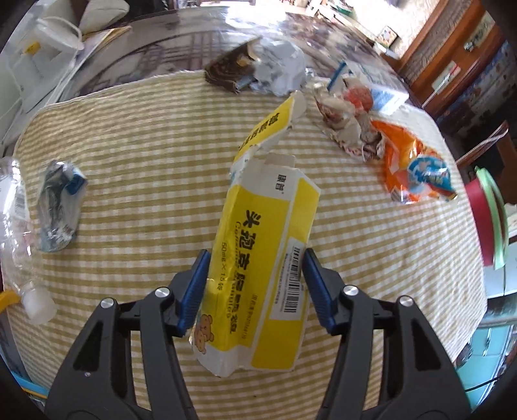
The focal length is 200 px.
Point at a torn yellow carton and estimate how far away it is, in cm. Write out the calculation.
Pixel: (258, 258)
Endpoints: (219, 224), (305, 245)
Size in the image = sqrt((305 - 219)^2 + (245 - 224)^2) = 89 px
Actual size ≈ 4.7 cm
Distance from the camera = focal length * actual size / size in the image = 200 * 4.7 / 89 = 10.6 cm
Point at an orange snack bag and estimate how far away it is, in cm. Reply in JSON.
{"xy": [416, 171], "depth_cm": 12.9}
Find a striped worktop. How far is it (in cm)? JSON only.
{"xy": [145, 136], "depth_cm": 15.2}
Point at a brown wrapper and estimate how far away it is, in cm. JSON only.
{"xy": [349, 126], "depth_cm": 14.9}
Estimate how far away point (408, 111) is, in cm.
25.3
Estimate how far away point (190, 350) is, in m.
0.10
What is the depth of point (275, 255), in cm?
9.7
